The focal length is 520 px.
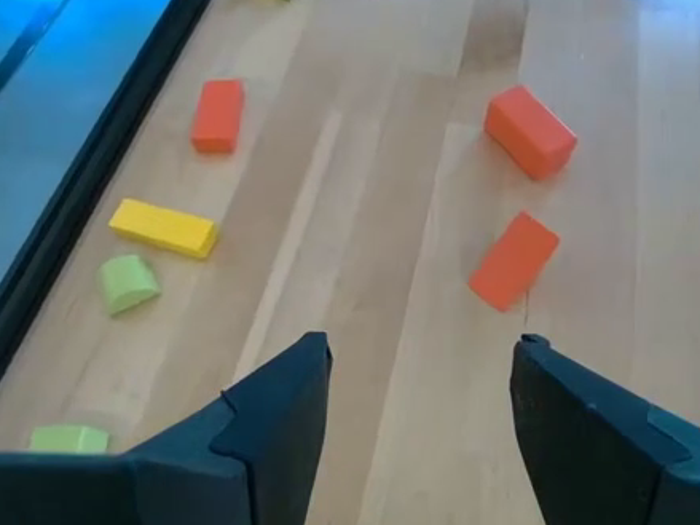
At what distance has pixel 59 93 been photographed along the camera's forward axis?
5.426 ft

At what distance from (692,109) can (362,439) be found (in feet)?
1.143

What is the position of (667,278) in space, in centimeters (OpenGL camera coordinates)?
(20.4, -1.0, -32.2)

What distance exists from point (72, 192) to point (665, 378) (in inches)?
16.21

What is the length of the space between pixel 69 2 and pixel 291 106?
191.5 centimetres

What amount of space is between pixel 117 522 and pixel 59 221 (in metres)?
0.384

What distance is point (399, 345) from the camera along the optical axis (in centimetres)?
31.9

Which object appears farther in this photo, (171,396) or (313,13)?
(313,13)

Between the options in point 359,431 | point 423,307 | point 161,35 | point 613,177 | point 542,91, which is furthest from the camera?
point 161,35

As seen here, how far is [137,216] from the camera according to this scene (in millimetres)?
366

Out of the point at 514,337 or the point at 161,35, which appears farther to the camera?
the point at 161,35

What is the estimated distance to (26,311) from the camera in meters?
0.346

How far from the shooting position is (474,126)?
39.5 cm

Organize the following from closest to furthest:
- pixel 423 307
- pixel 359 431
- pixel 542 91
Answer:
pixel 359 431
pixel 423 307
pixel 542 91

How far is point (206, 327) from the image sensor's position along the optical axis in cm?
33.6

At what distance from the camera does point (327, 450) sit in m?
0.293

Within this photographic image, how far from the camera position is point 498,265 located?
0.322 metres

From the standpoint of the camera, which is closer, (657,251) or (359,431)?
(359,431)

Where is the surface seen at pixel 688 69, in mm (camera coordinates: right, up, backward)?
(272, 155, -403)

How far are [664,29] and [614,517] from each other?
0.489 metres

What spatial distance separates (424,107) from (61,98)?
63.47 inches

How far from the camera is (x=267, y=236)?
14.35 inches

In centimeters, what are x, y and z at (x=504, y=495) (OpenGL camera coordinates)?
(8.4, -12.6, -27.3)
